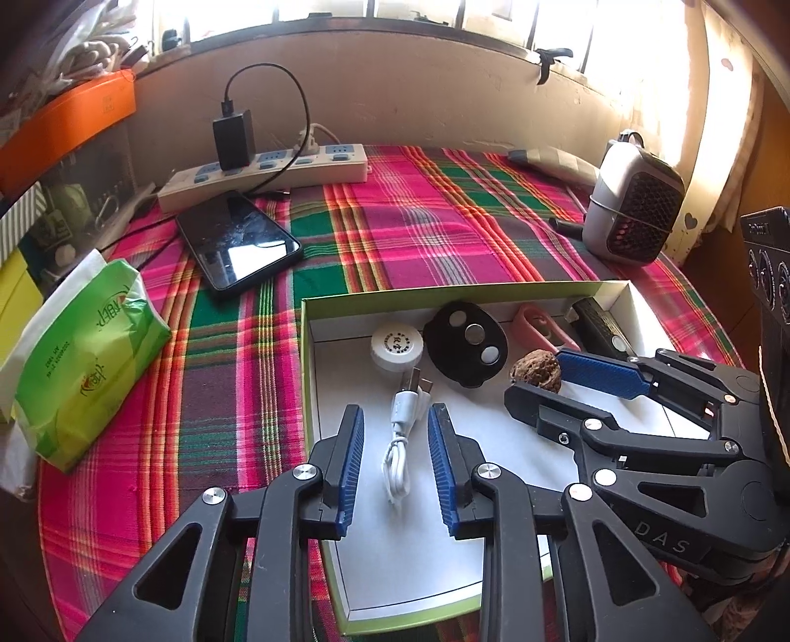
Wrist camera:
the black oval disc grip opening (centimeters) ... 4.7
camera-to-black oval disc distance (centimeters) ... 15.7
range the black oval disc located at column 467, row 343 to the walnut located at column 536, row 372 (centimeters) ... 4.0
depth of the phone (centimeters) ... 21.1
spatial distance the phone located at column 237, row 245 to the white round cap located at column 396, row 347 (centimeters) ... 15.9
